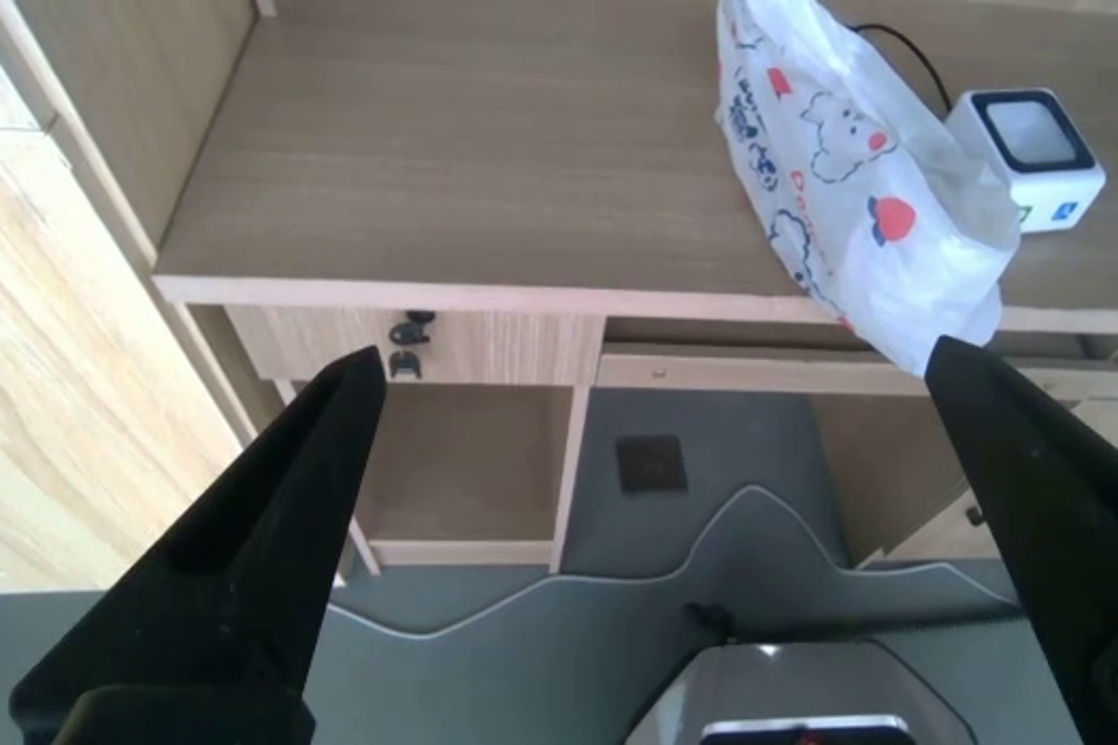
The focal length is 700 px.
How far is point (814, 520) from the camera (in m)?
1.129
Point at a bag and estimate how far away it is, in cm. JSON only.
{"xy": [842, 171], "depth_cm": 41.3}
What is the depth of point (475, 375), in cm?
57.0
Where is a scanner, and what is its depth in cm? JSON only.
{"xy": [1036, 150], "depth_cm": 54.1}
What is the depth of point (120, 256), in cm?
42.9
